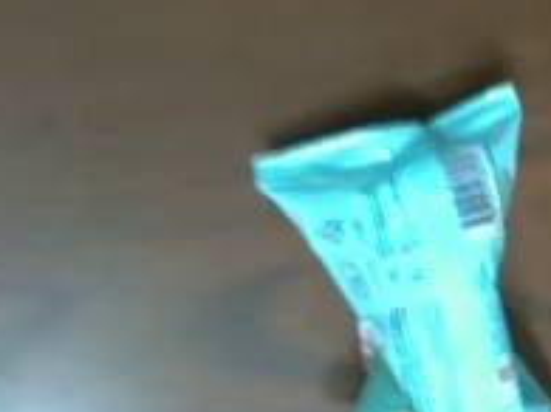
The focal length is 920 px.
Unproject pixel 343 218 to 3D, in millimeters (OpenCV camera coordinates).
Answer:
(21, 4, 278)

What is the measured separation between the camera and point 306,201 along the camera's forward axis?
0.930ft

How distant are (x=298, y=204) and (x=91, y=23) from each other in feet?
0.293

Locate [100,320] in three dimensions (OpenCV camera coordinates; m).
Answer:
(-0.057, 0.038, 0.313)

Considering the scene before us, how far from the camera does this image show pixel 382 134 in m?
0.288

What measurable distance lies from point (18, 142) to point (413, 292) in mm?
136

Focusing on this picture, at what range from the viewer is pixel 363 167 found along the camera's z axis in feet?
0.940

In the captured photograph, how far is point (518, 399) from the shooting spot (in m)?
0.280

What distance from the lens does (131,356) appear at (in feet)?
1.032

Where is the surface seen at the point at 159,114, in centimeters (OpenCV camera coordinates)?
(-3.7, -3.0, 30.8)

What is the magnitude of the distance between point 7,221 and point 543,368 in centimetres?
19.0

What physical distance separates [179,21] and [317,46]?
4.5cm

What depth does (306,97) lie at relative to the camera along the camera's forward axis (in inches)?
12.16

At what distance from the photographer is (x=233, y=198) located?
1.020 ft

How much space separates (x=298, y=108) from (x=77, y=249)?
0.086 metres

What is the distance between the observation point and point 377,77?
0.309m

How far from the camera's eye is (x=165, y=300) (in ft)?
1.028
